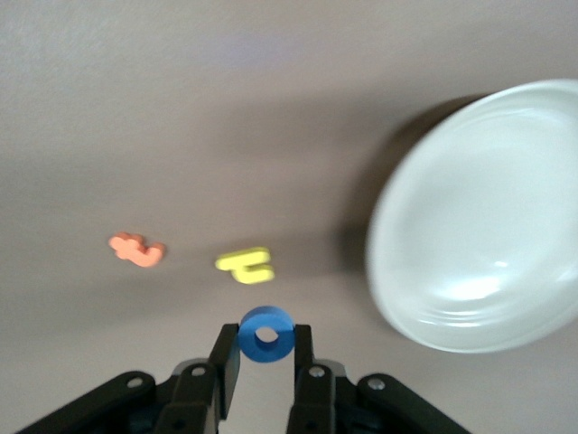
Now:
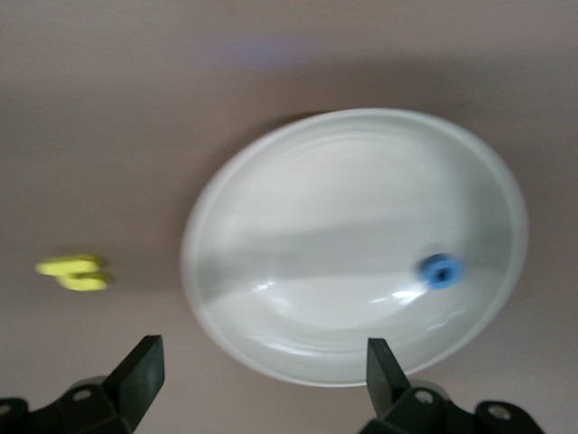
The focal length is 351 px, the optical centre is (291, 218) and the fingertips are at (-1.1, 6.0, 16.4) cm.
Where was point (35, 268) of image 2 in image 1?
[215, 264]
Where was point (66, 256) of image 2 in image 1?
[241, 250]
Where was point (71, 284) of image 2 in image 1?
[244, 277]
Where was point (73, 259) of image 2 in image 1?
[249, 251]
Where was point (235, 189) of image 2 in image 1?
[417, 167]
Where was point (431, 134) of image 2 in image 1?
out of view
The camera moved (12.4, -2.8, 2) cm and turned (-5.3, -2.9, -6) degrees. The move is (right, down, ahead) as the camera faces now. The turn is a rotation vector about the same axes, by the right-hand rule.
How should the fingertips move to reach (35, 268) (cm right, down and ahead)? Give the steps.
In image 1: (215, 264)
Lens distortion: small
Without the rotation = (215, 264) rotated by (5.3, 2.9, 6) degrees = (231, 224)
Parallax in x = 231 - 35 = 196 px
Pixels from centre = 231 - 291 = -60 px
Depth = (focal length * move right - pixels from centre * move ahead) / parallax = (351 * 12.4 - (-60) * 2) / 196 = (4352.4 - (-120)) / 196 = 4472.4 / 196 = 22.8 cm
Right of the camera ~ -16.8 cm
Down from the camera ~ 3.3 cm
From the fingertips = (right, down, depth) - fingertips = (-16.8, 3.3, 22.8) - (-1.1, 6.0, 16.4) = (-15.7, -2.7, 6.4) cm
Between the fingers? no
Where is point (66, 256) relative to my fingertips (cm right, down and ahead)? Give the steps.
In image 1: (241, 250)
Lens distortion: small
Without the rotation = (241, 250) rotated by (5.3, 2.9, 6) degrees = (258, 213)
Parallax in x = 258 - 66 = 192 px
Pixels from centre = 258 - 291 = -33 px
Depth = (focal length * move right - pixels from centre * move ahead) / parallax = (351 * 12.4 - (-33) * 2) / 192 = (4352.4 - (-66)) / 192 = 4418.4 / 192 = 23.0 cm
Right of the camera ~ -14.9 cm
Down from the camera ~ 2.5 cm
From the fingertips = (right, down, depth) - fingertips = (-14.9, 2.5, 23.0) - (-1.1, 6.0, 16.4) = (-13.8, -3.5, 6.6) cm
Between the fingers? no
